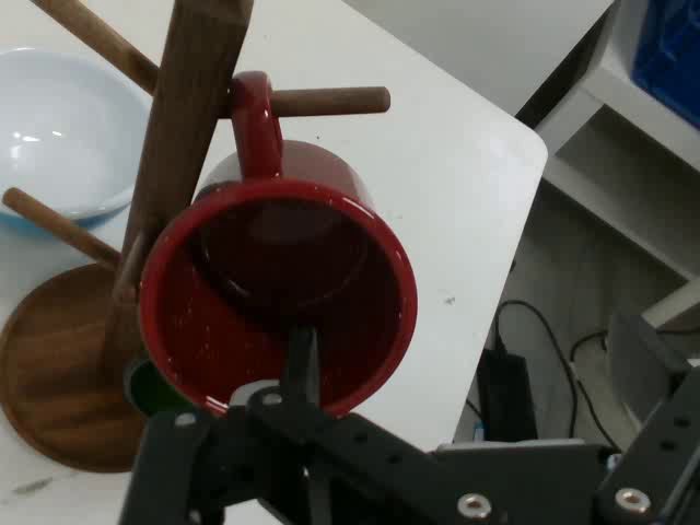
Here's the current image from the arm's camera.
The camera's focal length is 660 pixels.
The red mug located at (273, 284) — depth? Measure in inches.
12.7

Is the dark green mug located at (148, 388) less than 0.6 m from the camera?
Yep.

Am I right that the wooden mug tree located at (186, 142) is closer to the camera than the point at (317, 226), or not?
Yep.

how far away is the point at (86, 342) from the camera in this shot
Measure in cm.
42.6

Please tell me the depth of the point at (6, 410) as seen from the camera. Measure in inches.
15.2

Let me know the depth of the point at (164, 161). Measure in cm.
24.0

